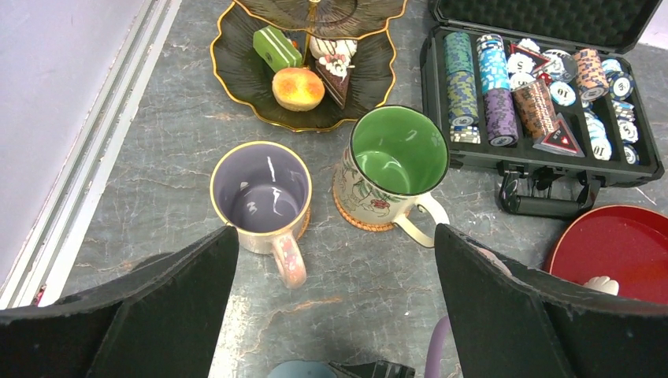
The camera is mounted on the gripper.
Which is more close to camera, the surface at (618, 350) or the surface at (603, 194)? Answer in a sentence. I'd say the surface at (618, 350).
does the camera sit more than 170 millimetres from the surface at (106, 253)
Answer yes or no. yes
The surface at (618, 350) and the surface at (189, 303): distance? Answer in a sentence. It's about 100 millimetres.
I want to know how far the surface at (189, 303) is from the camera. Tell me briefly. Roughly 99 millimetres from the viewpoint.
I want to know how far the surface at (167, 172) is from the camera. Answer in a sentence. It's about 407 millimetres away.
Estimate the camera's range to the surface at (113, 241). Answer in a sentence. It's 372 millimetres away.
